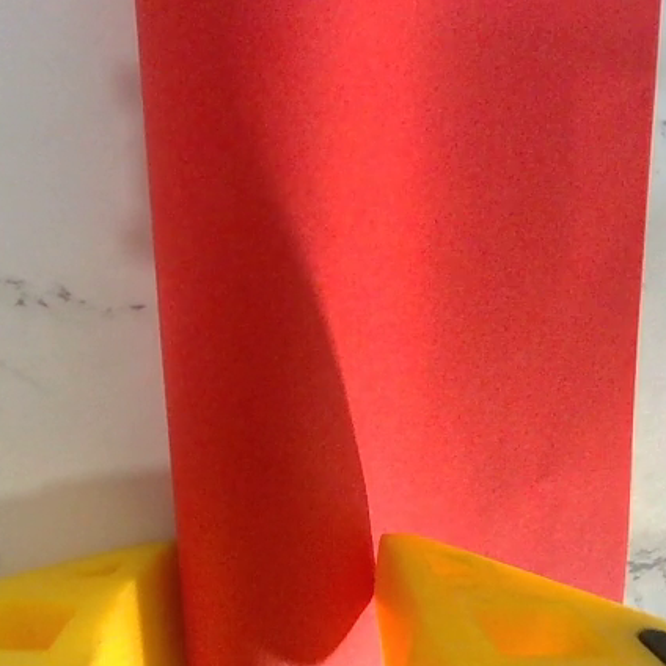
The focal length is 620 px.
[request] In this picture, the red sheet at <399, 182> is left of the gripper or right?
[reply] Right.
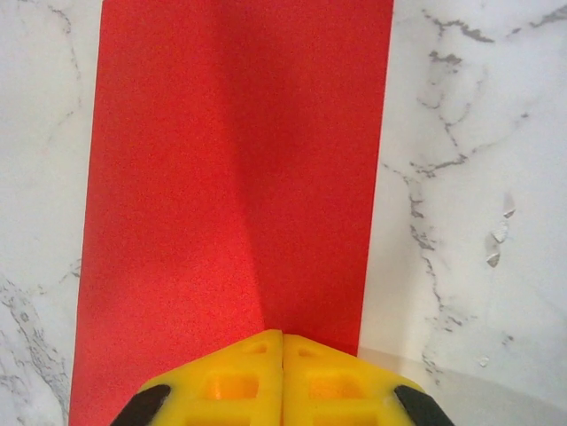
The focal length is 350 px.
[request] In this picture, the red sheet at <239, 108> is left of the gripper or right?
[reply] Left.
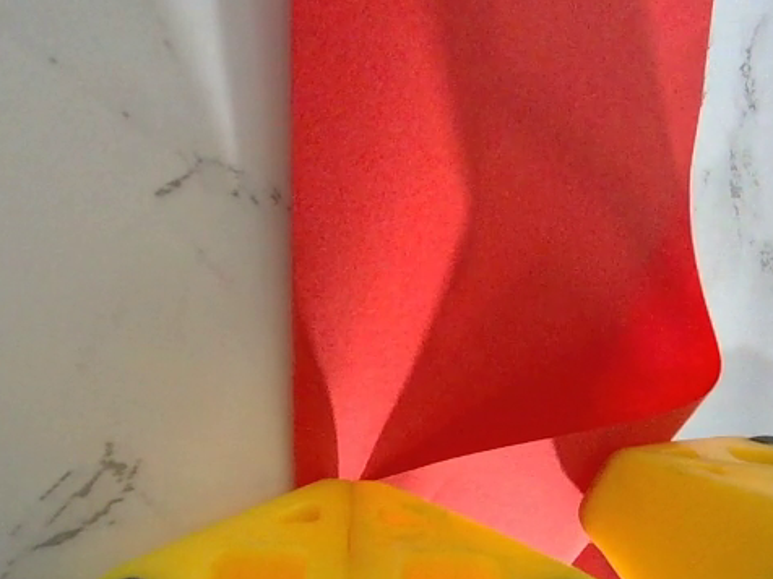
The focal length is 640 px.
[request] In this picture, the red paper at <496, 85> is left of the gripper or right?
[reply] Right.
